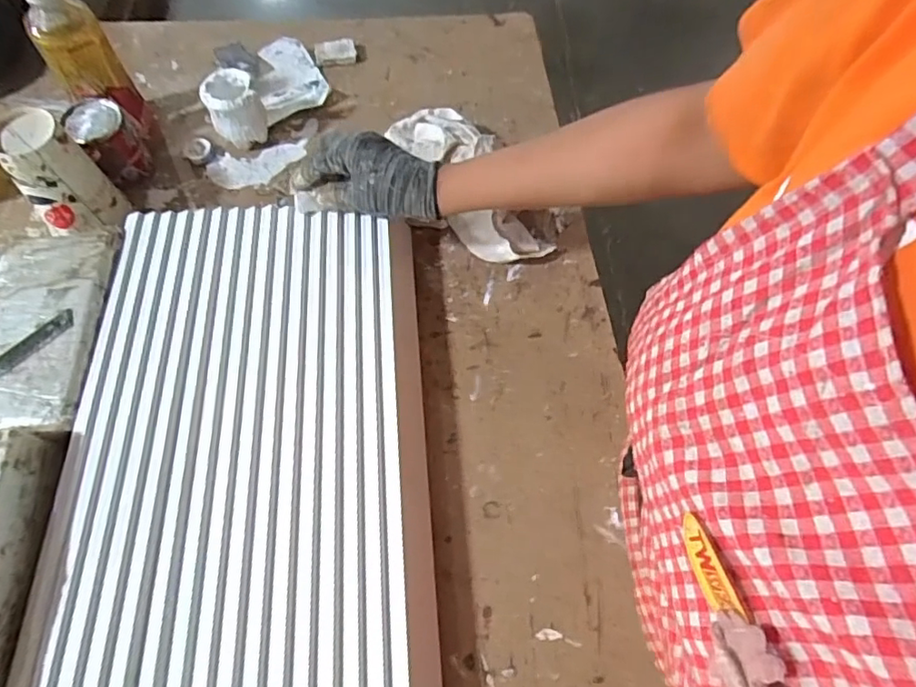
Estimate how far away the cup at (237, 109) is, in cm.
65.7
